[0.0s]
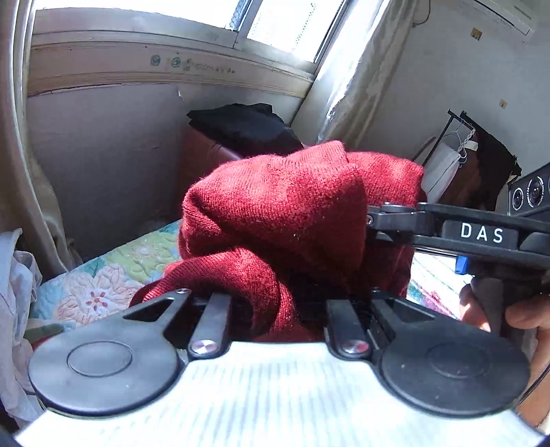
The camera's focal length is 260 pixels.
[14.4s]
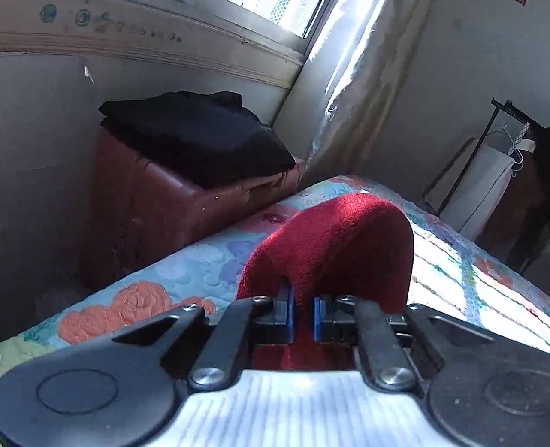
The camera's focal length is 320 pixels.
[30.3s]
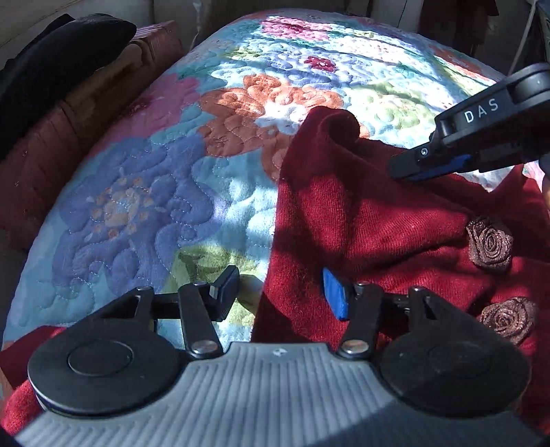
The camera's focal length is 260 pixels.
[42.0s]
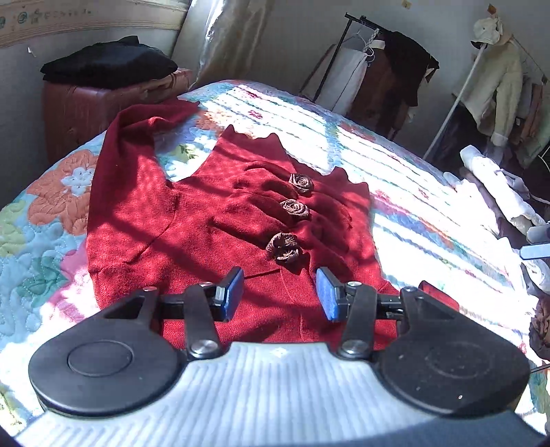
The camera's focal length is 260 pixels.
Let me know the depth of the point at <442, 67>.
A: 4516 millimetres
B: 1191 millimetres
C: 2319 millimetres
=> B
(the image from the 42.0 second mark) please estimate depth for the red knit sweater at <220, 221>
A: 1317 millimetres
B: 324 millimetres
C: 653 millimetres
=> B
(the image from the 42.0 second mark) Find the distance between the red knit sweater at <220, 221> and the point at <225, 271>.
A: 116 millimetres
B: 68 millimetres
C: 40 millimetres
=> B
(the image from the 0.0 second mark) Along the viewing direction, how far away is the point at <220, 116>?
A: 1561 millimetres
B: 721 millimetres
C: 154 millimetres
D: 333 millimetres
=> B
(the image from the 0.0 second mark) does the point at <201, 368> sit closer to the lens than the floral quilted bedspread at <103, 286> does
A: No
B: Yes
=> B
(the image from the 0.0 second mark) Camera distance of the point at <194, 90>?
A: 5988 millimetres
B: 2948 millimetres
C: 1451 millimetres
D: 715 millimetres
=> D
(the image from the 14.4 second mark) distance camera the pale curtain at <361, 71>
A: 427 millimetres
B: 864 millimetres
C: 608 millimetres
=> B
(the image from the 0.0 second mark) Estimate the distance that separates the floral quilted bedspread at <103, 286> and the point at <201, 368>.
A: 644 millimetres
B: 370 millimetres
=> B
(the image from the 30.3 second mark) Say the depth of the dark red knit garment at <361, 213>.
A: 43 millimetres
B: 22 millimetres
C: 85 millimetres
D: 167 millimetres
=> D
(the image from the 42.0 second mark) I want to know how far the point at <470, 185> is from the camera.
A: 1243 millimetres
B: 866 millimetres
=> B
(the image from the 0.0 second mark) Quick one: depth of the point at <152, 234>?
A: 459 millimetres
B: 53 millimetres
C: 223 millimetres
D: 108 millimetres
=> A
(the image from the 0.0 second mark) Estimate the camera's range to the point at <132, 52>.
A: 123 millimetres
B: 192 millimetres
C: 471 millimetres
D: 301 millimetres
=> C
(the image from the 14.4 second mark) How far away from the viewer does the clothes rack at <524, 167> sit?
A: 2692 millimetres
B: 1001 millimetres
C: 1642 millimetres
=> B
